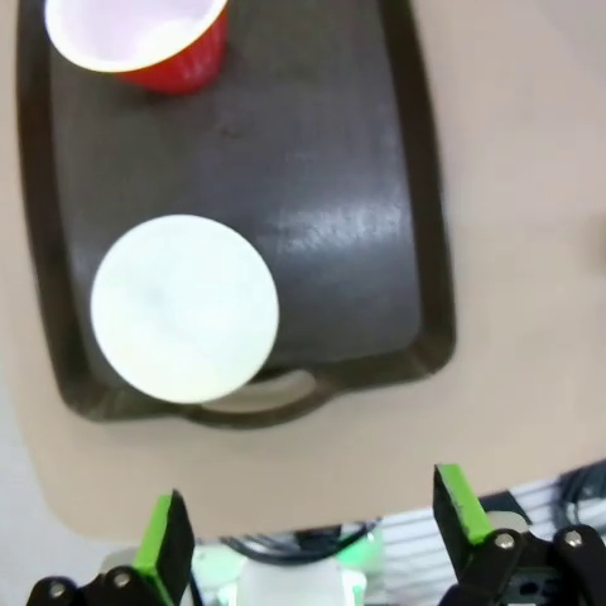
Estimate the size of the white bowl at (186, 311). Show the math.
True size ≈ 10.7 cm
Edges: (184, 215), (184, 403)
Size in the image = 403 − 215 = 188 px
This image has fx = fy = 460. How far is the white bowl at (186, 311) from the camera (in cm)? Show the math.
Distance from the camera = focal length × true size ÷ size in the image = 460 × 10.7 ÷ 188 = 26.2 cm
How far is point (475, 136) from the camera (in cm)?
31.0
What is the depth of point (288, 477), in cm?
34.3
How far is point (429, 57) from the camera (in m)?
0.293
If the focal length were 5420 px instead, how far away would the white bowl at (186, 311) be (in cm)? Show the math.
Distance from the camera = focal length × true size ÷ size in the image = 5420 × 10.7 ÷ 188 = 308.5 cm
